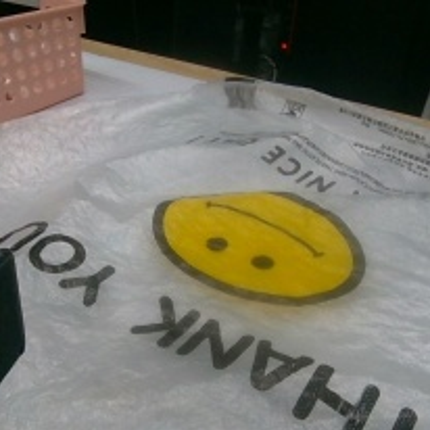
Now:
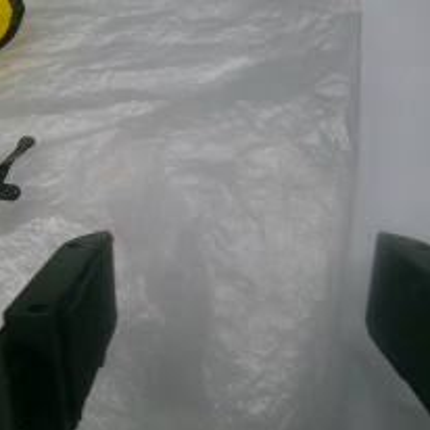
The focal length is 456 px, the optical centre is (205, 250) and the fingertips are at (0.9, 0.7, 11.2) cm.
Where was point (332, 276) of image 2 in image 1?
out of view
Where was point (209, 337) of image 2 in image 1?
out of view
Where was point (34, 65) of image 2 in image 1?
[388, 323]
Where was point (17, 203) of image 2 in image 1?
out of view
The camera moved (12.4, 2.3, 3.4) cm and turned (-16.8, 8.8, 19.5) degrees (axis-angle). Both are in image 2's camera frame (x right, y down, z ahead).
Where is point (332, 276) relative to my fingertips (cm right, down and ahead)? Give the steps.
In image 1: out of view, so can't triangulate
Depth ≈ 12.5 cm
Right of the camera = (x - centre x) × depth / focal length = (332 - 205) × 12.5 / 456 = 3.5 cm
Down from the camera = (y - centre y) × depth / focal length = (276 - 250) × 12.5 / 456 = 0.7 cm
Offset = (right, down, depth) - fingertips = (3.5, 0.7, 12.5) - (0.9, 0.7, 11.2) = (2.6, 0.0, 1.3) cm
Would the fingertips close on that exact spot? maybe
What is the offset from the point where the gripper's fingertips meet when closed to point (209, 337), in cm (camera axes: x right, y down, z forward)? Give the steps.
In image 1: out of view, so can't triangulate
Depth ≈ 11.8 cm
Right of the camera = (x - centre x) × depth / focal length = (209 - 205) × 11.8 / 456 = 0.1 cm
Down from the camera = (y - centre y) × depth / focal length = (337 - 250) × 11.8 / 456 = 2.3 cm
Offset = (right, down, depth) - fingertips = (0.1, 2.3, 11.8) - (0.9, 0.7, 11.2) = (-0.8, 1.6, 0.6) cm
Would the fingertips close on that exact spot? maybe
